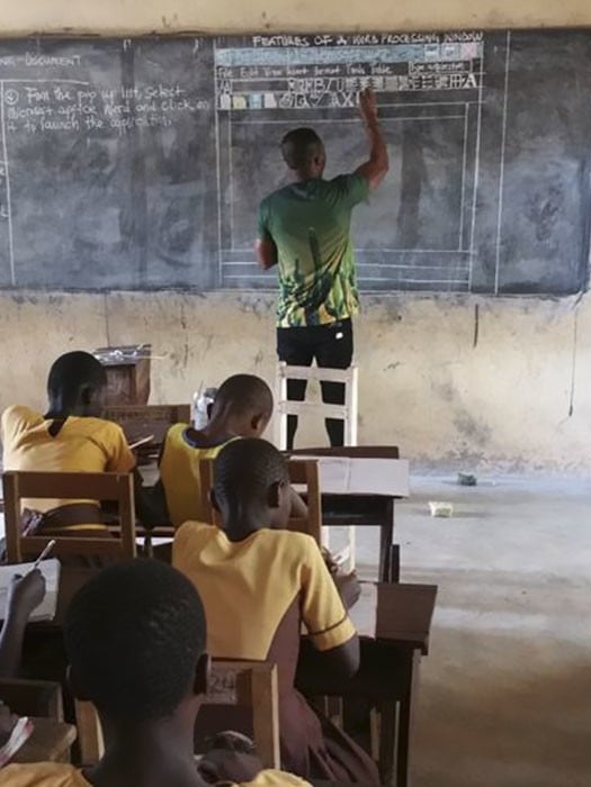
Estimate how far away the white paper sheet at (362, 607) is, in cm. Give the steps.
Edge pixels: (365, 582), (362, 637)
Physical size ≈ 11.5 cm
Apparent size = √((365 - 362)² + (637 - 582)²) = 55 px
Focal length ≈ 1010 px
Distance from the camera = focal length · physical size / apparent size = 1010 · 11.5 / 55 = 211.2 cm
